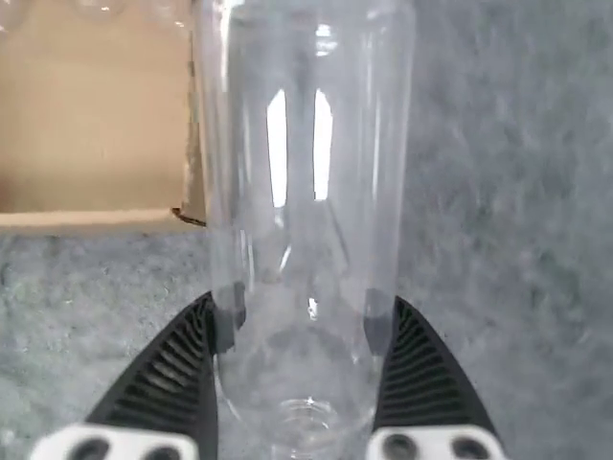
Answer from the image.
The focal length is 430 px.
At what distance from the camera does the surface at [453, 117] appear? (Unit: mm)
196 millimeters

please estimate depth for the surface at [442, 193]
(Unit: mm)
192 millimeters

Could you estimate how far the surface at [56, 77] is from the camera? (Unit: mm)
226 millimeters

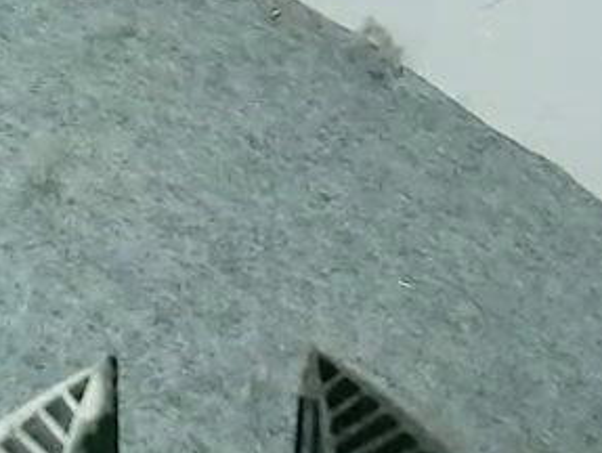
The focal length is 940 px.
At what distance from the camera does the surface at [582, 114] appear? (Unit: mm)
446 millimeters

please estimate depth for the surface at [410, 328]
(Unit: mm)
332 millimeters

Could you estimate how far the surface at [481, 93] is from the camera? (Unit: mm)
463 millimeters

